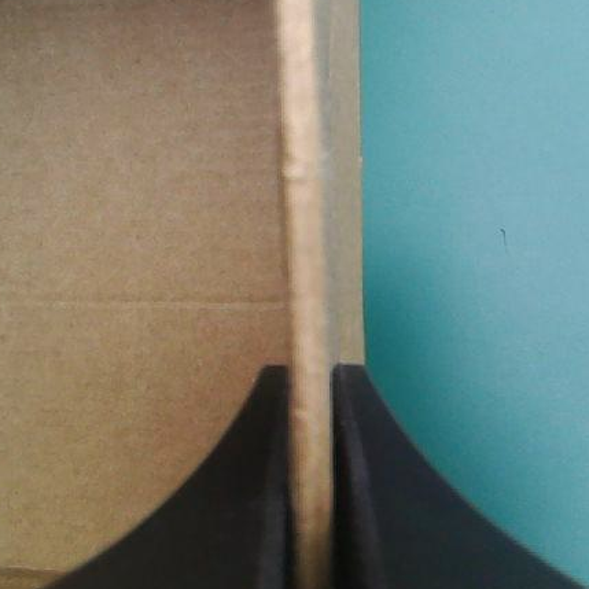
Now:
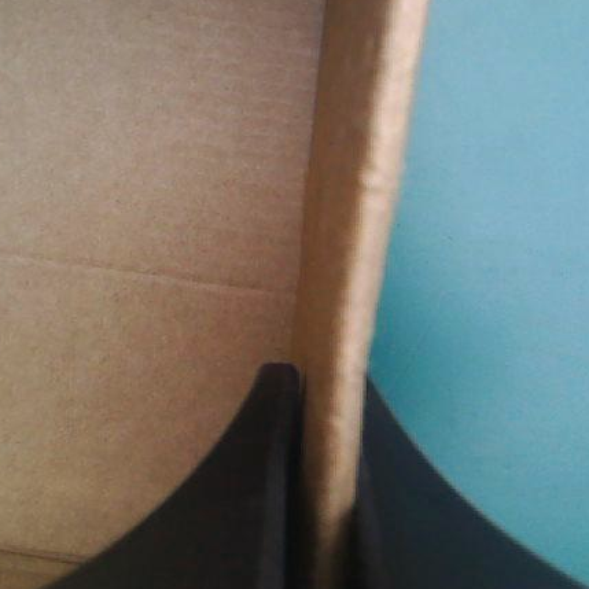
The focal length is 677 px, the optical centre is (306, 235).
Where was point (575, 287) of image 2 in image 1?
[457, 346]
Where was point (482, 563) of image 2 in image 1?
on the gripper
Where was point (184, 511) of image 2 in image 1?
on the gripper
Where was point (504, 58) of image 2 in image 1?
[417, 209]
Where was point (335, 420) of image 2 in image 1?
moved
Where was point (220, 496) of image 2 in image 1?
on the gripper
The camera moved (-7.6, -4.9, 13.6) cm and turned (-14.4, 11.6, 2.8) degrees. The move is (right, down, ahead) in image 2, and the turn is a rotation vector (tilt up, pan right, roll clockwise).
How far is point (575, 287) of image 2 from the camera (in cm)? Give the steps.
Same point in image 1: (457, 346)
Lens distortion: small
Corrected for the turn = (457, 346) rotated by (14.4, -11.6, -2.8) degrees = (317, 170)
Parallax in x = 317 - 575 = -258 px
Pixels from centre = 317 - 306 = 11 px
Depth = (focal length · move right - pixels from centre · move ahead) / parallax = (677 · (-7.6) - 11 · 13.6) / (-258) = (-5145.2 - 149.6) / (-258) = -5294.8 / (-258) = 20.5 cm
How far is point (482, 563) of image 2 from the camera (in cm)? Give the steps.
Same point in image 1: it moves with the camera, so can't triangulate
Depth ≈ 6.5 cm
